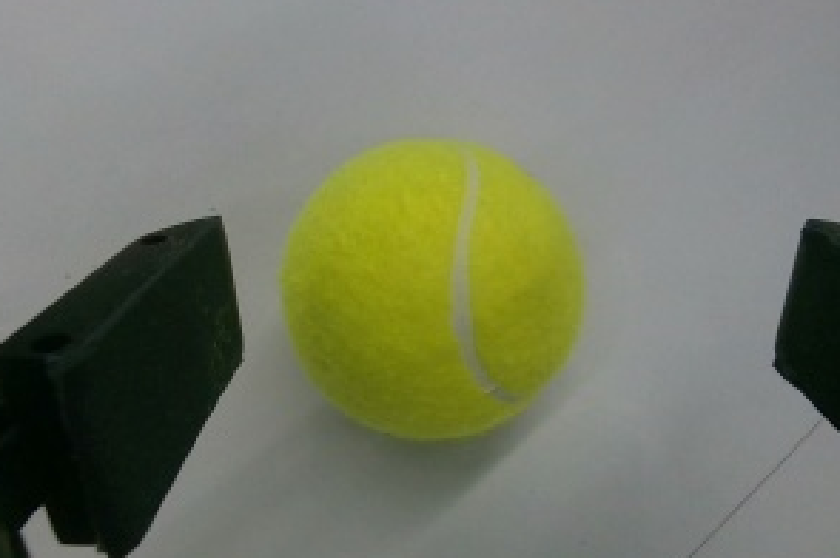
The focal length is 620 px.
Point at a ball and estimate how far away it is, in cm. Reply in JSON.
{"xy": [434, 288], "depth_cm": 10.9}
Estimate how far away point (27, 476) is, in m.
0.06
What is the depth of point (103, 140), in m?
0.17
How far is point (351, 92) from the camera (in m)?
0.19
